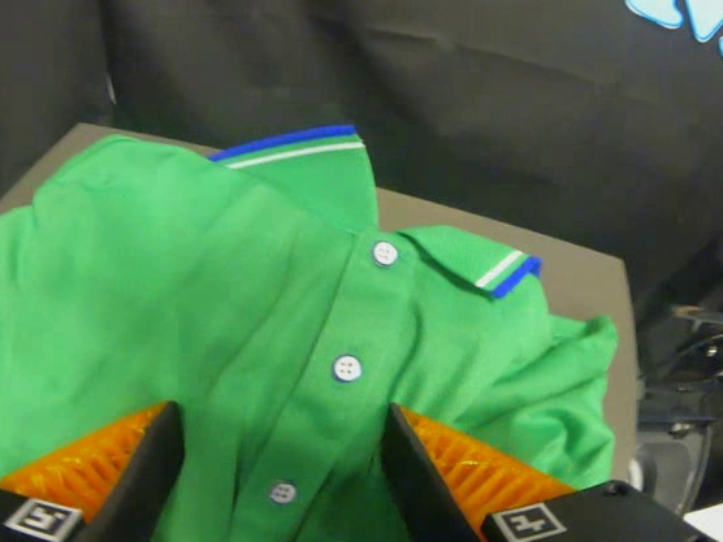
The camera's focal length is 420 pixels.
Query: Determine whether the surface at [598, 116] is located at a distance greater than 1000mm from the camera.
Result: No.
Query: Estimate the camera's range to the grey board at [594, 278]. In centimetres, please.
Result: Approx. 21.2cm.
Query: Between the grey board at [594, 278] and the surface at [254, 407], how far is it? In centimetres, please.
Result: Approx. 19.3cm.
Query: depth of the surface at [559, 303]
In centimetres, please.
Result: Approx. 19.9cm.
